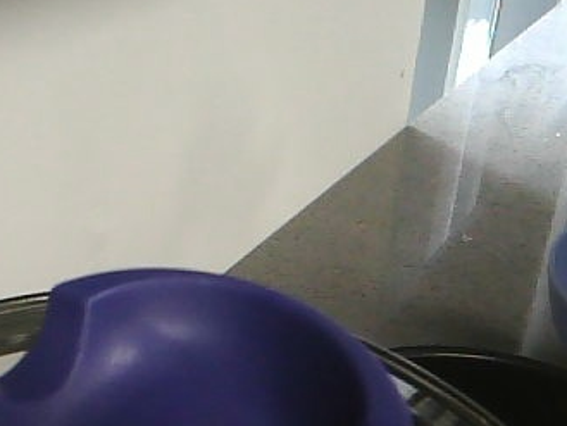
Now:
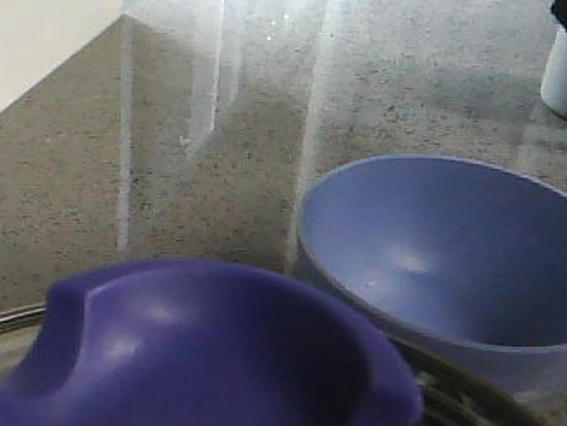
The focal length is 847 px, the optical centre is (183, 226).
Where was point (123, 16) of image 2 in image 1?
[407, 127]
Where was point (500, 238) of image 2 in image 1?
out of view
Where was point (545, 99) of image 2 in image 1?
out of view
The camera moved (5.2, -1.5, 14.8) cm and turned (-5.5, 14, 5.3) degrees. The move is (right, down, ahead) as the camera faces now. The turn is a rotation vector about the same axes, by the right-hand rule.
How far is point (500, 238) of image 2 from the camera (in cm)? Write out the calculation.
Same point in image 1: out of view, so can't triangulate
Depth by eye ≈ 43.7 cm
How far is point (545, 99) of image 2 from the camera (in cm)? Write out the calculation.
Same point in image 1: out of view, so can't triangulate
Depth by eye ≈ 65.2 cm
